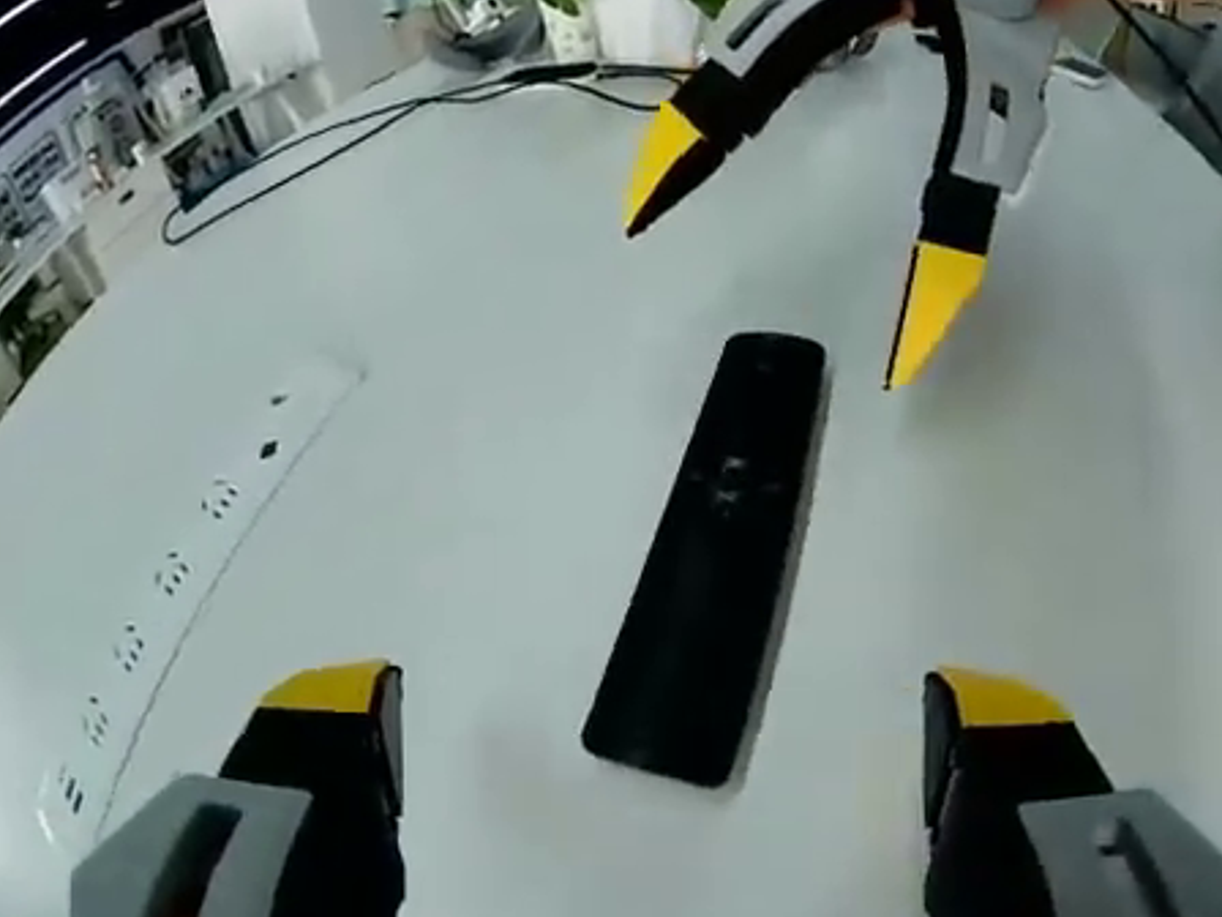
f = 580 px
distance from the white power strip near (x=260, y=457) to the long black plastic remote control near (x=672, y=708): 0.217m
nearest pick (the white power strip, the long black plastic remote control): The long black plastic remote control
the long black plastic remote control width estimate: 0.039m
